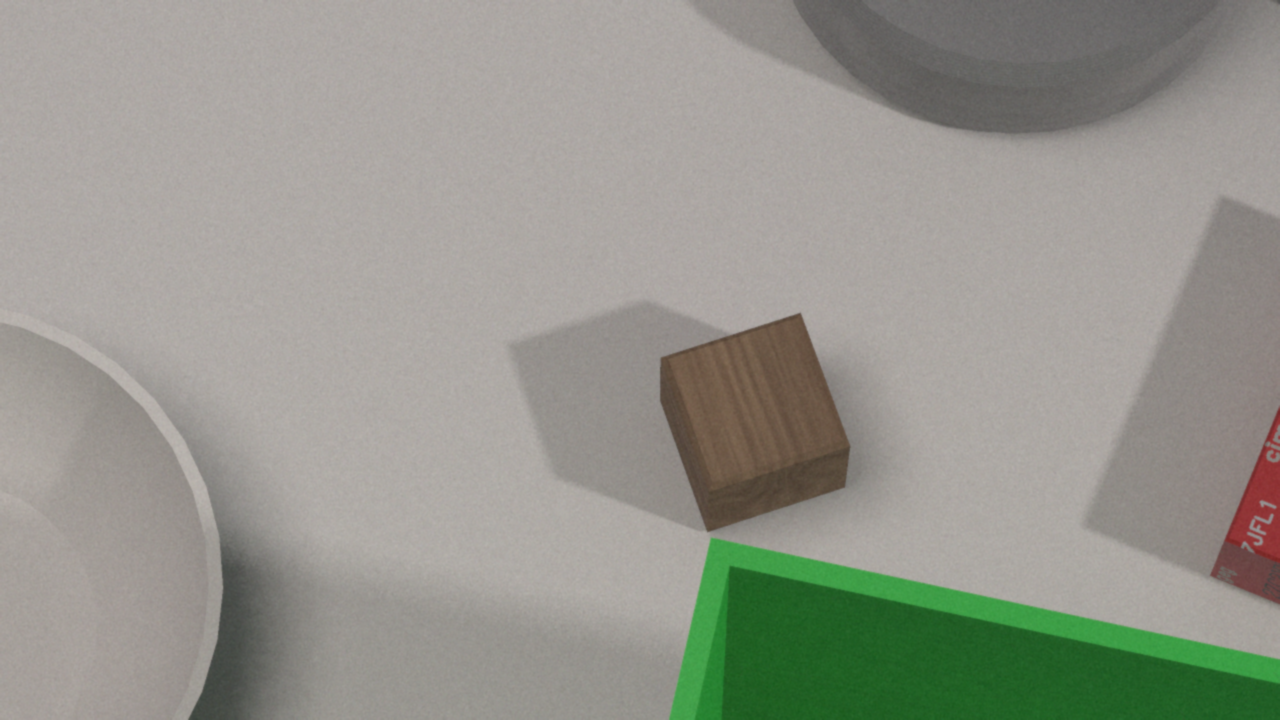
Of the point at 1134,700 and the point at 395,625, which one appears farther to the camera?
the point at 395,625

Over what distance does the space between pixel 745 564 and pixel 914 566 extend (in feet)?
0.60

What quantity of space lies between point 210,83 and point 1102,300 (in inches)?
8.19

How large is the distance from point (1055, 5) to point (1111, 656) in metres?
0.23

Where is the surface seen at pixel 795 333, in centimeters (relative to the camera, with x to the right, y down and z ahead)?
(3.4, -0.6, 97.5)

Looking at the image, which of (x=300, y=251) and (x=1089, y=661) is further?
(x=300, y=251)

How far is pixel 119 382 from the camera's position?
38.09 inches

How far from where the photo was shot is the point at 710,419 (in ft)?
3.18

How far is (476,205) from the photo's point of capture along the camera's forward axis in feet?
3.35

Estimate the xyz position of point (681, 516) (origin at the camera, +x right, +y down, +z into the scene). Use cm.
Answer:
(0.9, 3.4, 99.6)

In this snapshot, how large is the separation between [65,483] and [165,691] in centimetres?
5.9

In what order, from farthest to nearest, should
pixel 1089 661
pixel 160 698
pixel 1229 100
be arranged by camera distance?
1. pixel 1229 100
2. pixel 160 698
3. pixel 1089 661

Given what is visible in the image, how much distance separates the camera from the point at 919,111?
1.02 meters

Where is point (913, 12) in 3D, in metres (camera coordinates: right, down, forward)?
(0.060, -0.077, 0.997)

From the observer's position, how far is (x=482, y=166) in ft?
3.36

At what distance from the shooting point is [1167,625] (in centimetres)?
98.7

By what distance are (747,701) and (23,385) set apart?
0.612 feet

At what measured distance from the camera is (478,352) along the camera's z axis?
3.308 ft

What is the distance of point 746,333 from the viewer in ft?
3.20

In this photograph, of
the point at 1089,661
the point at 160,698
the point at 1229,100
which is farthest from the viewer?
the point at 1229,100

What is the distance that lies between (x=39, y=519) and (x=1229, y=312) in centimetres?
26.8

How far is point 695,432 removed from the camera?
96.8 centimetres

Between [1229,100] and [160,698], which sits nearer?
[160,698]
